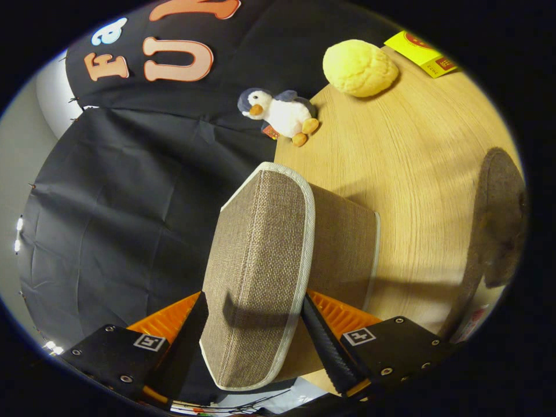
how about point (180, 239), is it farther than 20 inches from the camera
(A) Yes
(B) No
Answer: (A) Yes
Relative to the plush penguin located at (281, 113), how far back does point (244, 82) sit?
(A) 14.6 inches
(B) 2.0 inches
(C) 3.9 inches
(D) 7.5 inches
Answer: (D) 7.5 inches
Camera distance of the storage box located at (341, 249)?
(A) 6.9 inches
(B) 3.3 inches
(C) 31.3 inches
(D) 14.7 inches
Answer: (A) 6.9 inches
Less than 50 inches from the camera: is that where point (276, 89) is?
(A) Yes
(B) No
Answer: (A) Yes
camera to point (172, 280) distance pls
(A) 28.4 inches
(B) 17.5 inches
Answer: (A) 28.4 inches
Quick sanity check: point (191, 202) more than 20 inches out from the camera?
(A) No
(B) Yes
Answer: (B) Yes
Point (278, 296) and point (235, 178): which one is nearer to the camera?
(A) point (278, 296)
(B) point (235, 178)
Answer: (A) point (278, 296)
